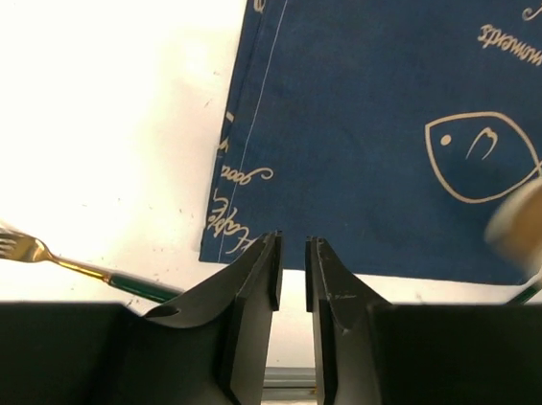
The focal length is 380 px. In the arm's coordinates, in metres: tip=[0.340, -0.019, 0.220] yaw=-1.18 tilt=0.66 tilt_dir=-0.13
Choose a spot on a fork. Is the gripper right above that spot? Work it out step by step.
Fork: pixel (20, 246)
Where the gripper would land: (218, 151)
Offset right in the image ≈ -0.163 m
Offset up in the image ≈ -0.069 m
Image right, in the arm's axes = (cos(yaw), sin(yaw)) = (cos(-1.18), sin(-1.18)) = (0.381, -0.925)
Image up, in the arm's axes = (-sin(yaw), cos(yaw)) = (0.925, 0.381)
Move = offset right × image right + offset up × image up = -0.163 × (0.381, -0.925) + (-0.069) × (0.925, 0.381) = (-0.126, 0.124) m
Target = tip + move = (0.340, -0.019) + (-0.126, 0.124) = (0.214, 0.105) m
Distance to move = √((-0.126)² + 0.124²) = 0.177 m
Lined up (within 0.02 m)? 0.177 ≥ 0.02, so no
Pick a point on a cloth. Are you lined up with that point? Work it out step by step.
Cloth: pixel (408, 93)
Where the gripper would land: (218, 151)
Offset right in the image ≈ 0.188 m
Offset up in the image ≈ 0.048 m
Image right, in the arm's axes = (cos(yaw), sin(yaw)) = (cos(-1.18), sin(-1.18)) = (0.381, -0.925)
Image up, in the arm's axes = (-sin(yaw), cos(yaw)) = (0.925, 0.381)
Move = offset right × image right + offset up × image up = 0.188 × (0.381, -0.925) + 0.048 × (0.925, 0.381) = (0.116, -0.156) m
Target = tip + move = (0.340, -0.019) + (0.116, -0.156) = (0.456, -0.175) m
Distance to move = √(0.116² + (-0.156)²) = 0.194 m
Lined up (within 0.02 m)? 0.194 ≥ 0.02, so no
